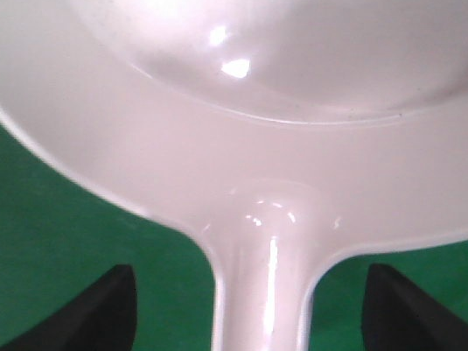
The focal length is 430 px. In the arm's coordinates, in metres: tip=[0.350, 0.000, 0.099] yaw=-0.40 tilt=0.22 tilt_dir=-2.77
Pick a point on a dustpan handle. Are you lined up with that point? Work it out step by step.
Dustpan handle: at (261, 327)
Going straight down, the gripper lands at: (257, 279)
Offset right in the image ≈ 0.003 m
Offset up in the image ≈ -0.014 m
Image right, in the arm's axes = (cos(yaw), sin(yaw)) = (cos(-0.40), sin(-0.40)) = (0.921, -0.389)
Image up, in the arm's axes = (-sin(yaw), cos(yaw)) = (0.389, 0.921)
Move = offset right × image right + offset up × image up = 0.003 × (0.921, -0.389) + (-0.014) × (0.389, 0.921) = (-0.003, -0.014) m
New position = tip + move = (0.350, 0.000) + (-0.003, -0.014) = (0.347, -0.014) m
Length of the move = √((-0.003)² + (-0.014)²) = 0.014 m
Lined up (within 0.02 m)? 0.014 < 0.02, so yes
